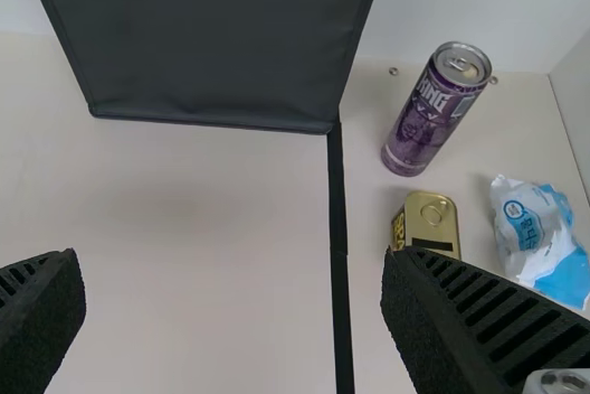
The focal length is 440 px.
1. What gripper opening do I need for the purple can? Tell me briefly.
54 mm or so.
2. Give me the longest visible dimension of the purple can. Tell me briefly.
About 155 mm, I think.
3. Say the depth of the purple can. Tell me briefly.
392 mm.
